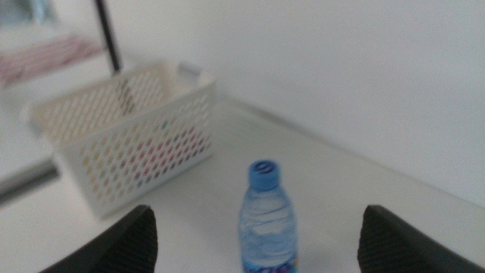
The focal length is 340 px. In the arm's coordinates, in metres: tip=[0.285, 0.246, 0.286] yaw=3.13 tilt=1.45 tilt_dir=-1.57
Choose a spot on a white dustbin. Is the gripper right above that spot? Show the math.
White dustbin: at (129, 130)
Going straight down, the gripper lands: below the image
Gap right in the image: about -0.183 m
Gap up in the image: about 0.347 m
Image right, in the arm's axes = (cos(yaw), sin(yaw)) = (cos(3.13), sin(3.13)) = (-1.000, 0.012)
Image up, in the arm's axes = (-sin(yaw), cos(yaw)) = (-0.012, -1.000)
Move = gap right * image right + gap up * image up = -0.183 * (-1.000, 0.012) + 0.347 * (-0.012, -1.000) = (0.179, -0.349) m
Target = tip + move = (0.285, 0.246) + (0.179, -0.349) = (0.464, -0.103) m
Distance to move = sqrt(0.179^2 + (-0.349)^2) = 0.392 m
Lined up (within 0.02 m)? 0.392 >= 0.02, so no
